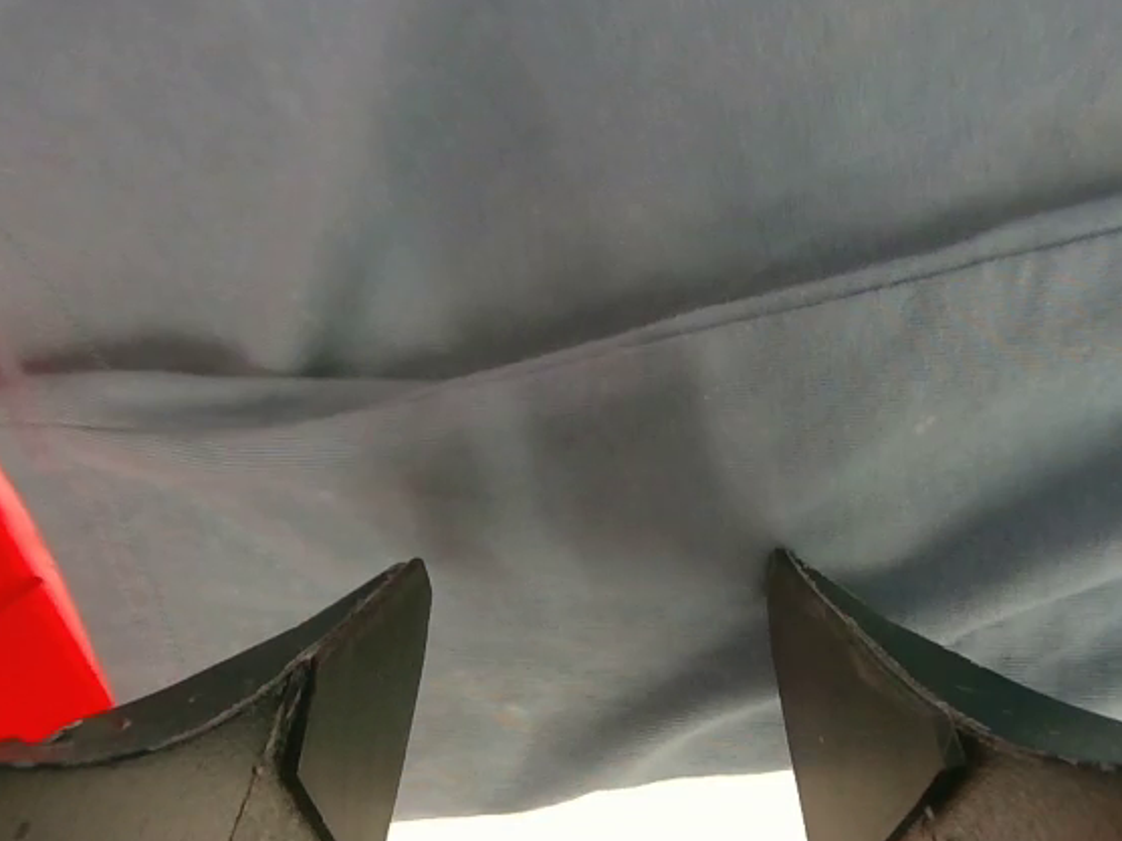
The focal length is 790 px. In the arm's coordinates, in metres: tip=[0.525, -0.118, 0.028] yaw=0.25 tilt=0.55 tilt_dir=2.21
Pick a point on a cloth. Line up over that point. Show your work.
Cloth: at (584, 299)
Where the gripper would land: (605, 553)
Error right in the image ≈ -0.004 m
Error up in the image ≈ 0.050 m
Image right, in the arm's axes = (cos(yaw), sin(yaw)) = (cos(0.25), sin(0.25)) = (0.969, 0.247)
Image up, in the arm's axes = (-sin(yaw), cos(yaw)) = (-0.247, 0.969)
Move = error right × image right + error up × image up = -0.004 × (0.969, 0.247) + 0.050 × (-0.247, 0.969) = (-0.016, 0.047) m
Goal = tip + move = (0.525, -0.118) + (-0.016, 0.047) = (0.509, -0.071) m
Distance to move = √((-0.016)² + 0.047²) = 0.050 m
Lined up already (within 0.02 m)? 0.050 ≥ 0.02, so no
